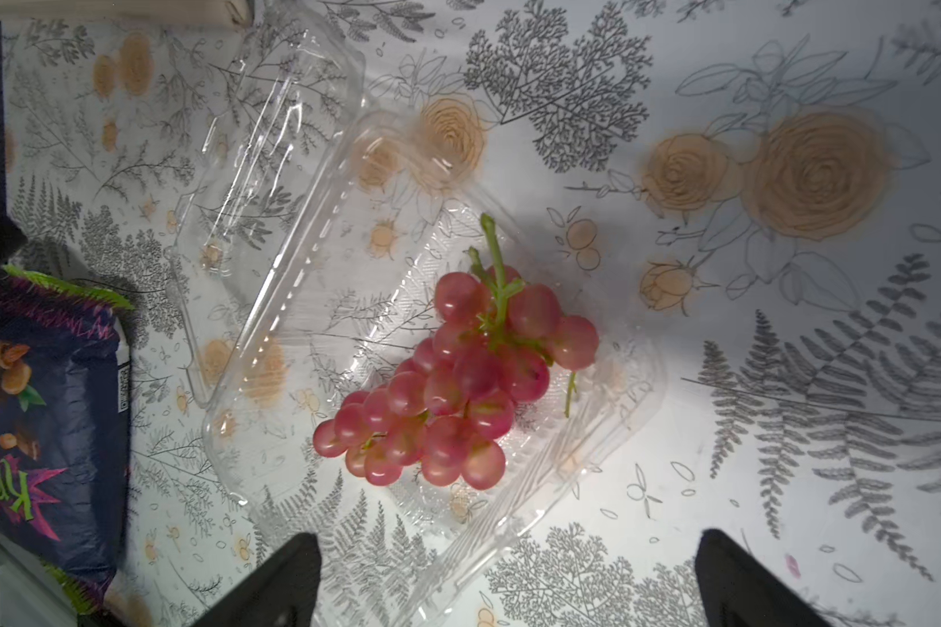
The open container located at (234,462) sits 24.6 cm from the gripper's fingertips.
